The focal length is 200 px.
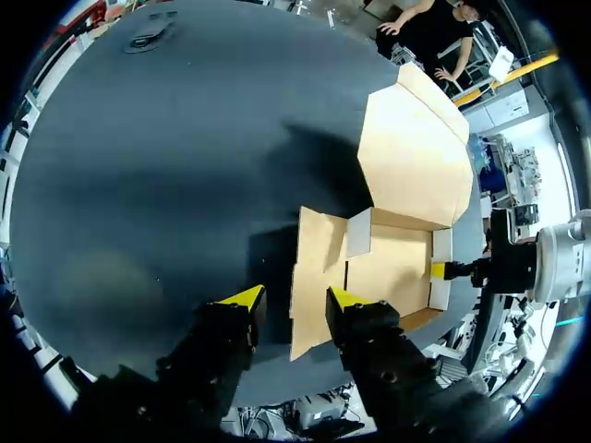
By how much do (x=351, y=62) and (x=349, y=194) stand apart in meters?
0.28

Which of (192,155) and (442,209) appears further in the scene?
(442,209)

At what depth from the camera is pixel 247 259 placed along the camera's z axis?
166 mm

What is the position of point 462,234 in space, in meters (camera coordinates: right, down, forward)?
(0.405, 0.045, 0.350)

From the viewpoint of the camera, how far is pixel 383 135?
0.15 m

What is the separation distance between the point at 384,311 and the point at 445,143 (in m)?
0.23

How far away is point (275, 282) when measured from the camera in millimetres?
173

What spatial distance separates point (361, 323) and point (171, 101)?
0.25m

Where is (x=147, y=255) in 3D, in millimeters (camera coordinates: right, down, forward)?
(-131, 34, 131)

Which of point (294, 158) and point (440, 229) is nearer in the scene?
point (294, 158)

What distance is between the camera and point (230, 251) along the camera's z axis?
161 mm

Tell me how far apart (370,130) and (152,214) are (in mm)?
205

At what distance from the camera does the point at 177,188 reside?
0.15 meters

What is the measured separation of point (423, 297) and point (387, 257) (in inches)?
4.87

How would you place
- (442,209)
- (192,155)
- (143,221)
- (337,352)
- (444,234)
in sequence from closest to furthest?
(143,221), (192,155), (337,352), (442,209), (444,234)

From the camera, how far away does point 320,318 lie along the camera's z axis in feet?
0.59

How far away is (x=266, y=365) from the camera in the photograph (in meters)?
0.16

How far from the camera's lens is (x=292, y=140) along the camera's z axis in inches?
7.86

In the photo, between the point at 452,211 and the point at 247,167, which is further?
the point at 452,211

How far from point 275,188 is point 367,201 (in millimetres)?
115

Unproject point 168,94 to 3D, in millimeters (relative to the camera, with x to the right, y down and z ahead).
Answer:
(-144, -137, 151)

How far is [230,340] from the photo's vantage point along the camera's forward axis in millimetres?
63

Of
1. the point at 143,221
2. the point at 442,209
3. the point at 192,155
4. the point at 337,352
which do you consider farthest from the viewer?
the point at 442,209
